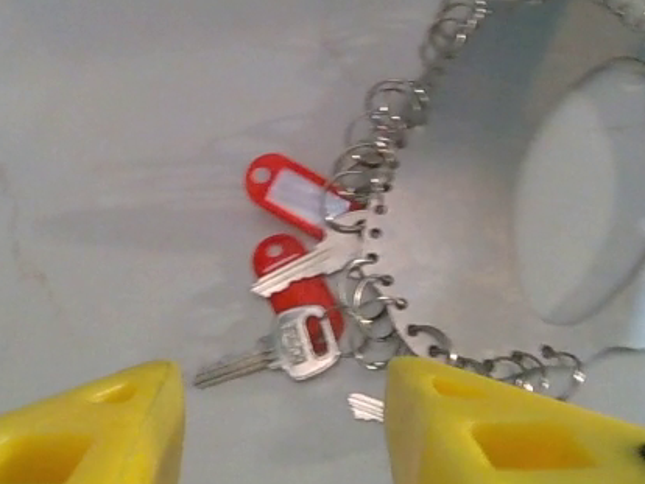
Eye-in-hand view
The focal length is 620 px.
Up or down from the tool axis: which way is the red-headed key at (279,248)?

Down

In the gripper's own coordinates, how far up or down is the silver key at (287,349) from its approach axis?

Down 85 mm

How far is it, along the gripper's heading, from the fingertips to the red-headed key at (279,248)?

131 mm

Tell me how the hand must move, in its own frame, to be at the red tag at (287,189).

Right 4 mm, down 43 mm and forward 144 mm

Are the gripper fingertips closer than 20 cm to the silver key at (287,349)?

Yes

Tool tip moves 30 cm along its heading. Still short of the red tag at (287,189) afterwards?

No

